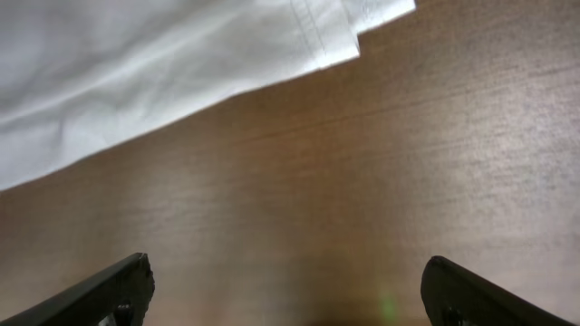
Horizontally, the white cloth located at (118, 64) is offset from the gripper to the left.
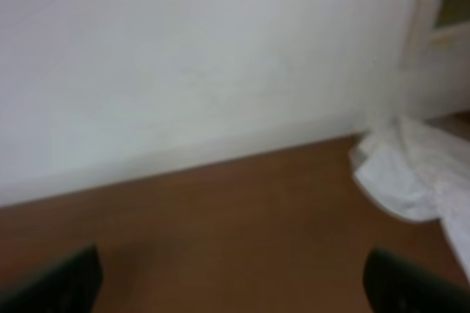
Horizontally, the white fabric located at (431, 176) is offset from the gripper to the right.
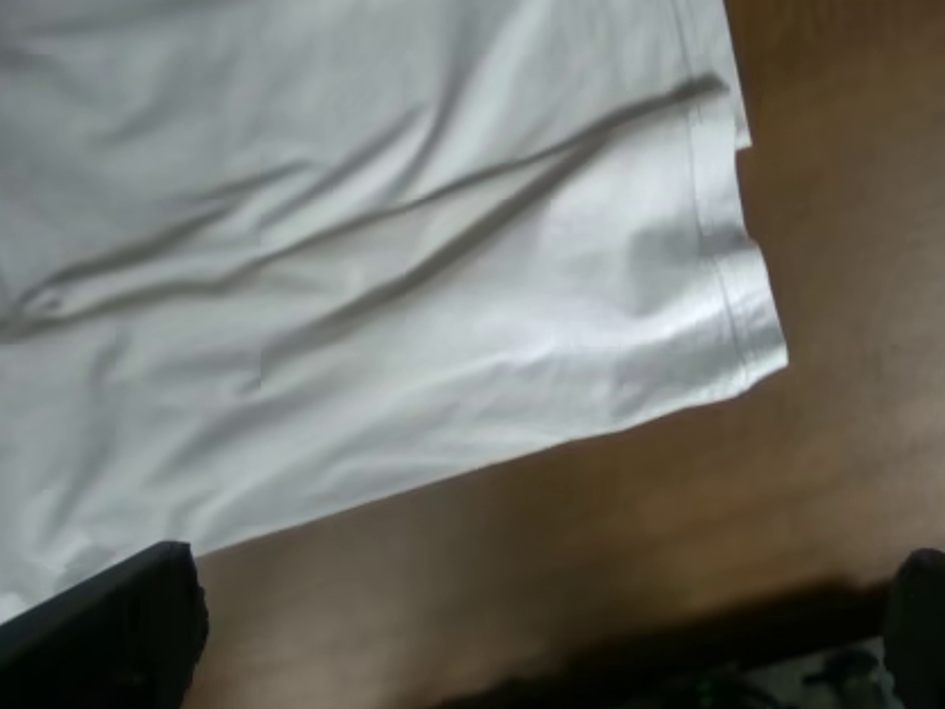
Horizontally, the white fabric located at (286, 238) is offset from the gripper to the left.
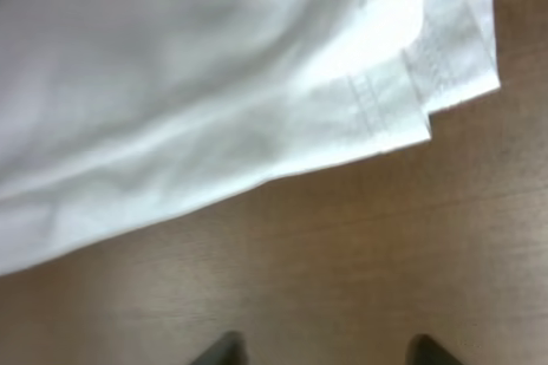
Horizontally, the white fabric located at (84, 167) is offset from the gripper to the left.
